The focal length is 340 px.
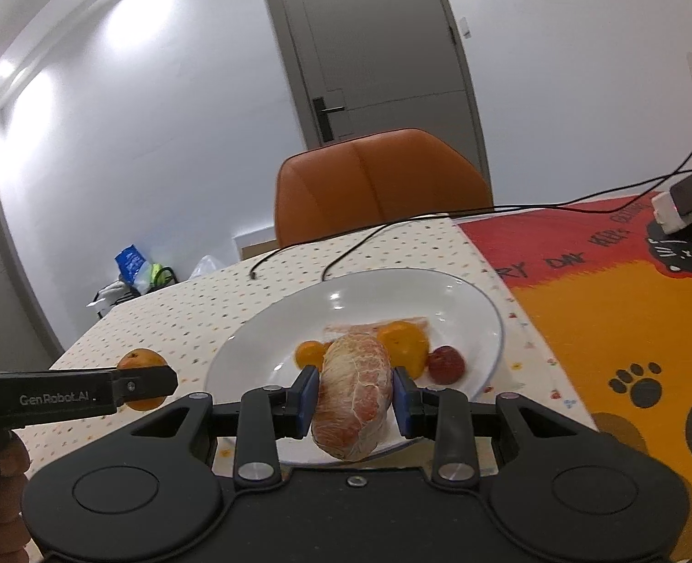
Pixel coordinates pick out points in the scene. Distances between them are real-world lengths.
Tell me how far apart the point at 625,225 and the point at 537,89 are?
0.832m

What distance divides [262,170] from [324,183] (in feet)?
3.740

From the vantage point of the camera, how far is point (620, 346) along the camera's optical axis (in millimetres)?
188

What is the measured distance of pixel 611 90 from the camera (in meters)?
0.537

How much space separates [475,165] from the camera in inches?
63.77

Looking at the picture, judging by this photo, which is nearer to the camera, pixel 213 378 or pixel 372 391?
pixel 372 391

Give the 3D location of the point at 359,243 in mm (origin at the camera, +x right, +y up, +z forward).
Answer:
(21, 58, 510)

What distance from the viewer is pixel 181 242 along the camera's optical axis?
1851 mm

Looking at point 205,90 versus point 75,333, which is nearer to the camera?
point 205,90

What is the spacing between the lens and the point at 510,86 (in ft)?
3.500

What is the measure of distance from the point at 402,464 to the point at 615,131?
0.901m

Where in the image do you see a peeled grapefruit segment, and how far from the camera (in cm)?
(353, 396), 11.6 cm

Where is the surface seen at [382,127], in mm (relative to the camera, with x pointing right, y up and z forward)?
(175, 766, 1572)

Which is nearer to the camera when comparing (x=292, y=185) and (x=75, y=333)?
(x=292, y=185)

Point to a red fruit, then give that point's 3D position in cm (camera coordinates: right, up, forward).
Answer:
(446, 364), at (6.1, -5.0, 19.9)

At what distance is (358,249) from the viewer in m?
0.497

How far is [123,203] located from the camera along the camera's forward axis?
5.740 feet

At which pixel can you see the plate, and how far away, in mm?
[265,336], 285 mm

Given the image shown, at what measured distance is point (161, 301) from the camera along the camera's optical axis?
547 millimetres

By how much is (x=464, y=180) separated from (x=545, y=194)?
25.15 inches
